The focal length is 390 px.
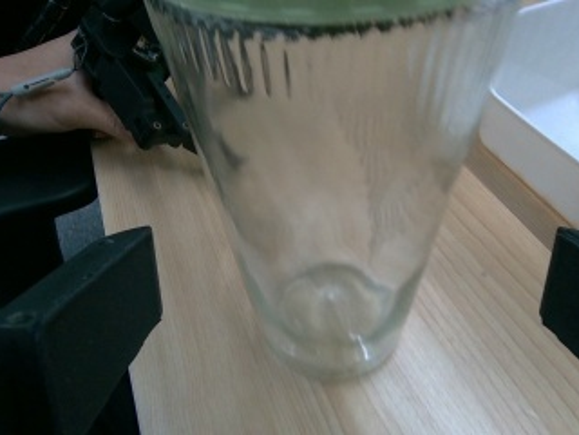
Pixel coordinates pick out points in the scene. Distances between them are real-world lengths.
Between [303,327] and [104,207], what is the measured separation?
191 millimetres

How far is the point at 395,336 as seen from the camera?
191 mm

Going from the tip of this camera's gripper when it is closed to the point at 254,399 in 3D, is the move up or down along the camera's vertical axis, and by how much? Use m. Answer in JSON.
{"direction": "down", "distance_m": 0.084}

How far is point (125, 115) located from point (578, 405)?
0.300 m

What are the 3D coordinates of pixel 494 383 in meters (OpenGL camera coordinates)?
(0.104, -0.083, -0.191)

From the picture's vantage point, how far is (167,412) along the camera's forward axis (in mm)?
197

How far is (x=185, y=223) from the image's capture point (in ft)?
0.894

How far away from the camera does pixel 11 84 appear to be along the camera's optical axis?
0.278 meters

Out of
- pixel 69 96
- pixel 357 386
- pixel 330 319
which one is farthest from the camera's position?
pixel 69 96

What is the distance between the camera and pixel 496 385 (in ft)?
0.625

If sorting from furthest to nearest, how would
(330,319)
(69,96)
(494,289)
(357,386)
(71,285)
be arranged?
(69,96) > (494,289) > (357,386) > (330,319) > (71,285)

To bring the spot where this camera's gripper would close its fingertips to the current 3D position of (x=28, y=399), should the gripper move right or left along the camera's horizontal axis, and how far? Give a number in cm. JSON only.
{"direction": "left", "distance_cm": 5.4}

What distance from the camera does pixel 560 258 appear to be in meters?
0.079

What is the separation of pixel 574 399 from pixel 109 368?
213 mm

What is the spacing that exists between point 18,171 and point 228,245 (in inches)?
7.27

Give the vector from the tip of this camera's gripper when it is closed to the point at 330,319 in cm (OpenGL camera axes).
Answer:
(0.0, -3.4, -4.4)

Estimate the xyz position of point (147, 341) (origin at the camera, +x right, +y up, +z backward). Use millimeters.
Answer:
(-77, -68, -220)

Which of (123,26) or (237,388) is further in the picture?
(123,26)

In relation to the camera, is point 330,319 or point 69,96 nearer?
point 330,319

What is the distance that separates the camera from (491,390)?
189mm

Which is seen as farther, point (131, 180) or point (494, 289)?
point (131, 180)

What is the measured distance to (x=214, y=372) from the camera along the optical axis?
0.680ft

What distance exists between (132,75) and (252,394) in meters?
0.202

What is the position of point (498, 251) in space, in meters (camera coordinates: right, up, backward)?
(0.131, -0.021, -0.238)

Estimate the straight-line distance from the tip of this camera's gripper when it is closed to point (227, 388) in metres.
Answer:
0.130

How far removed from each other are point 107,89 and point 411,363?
0.245 meters

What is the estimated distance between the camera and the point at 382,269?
13.6 cm
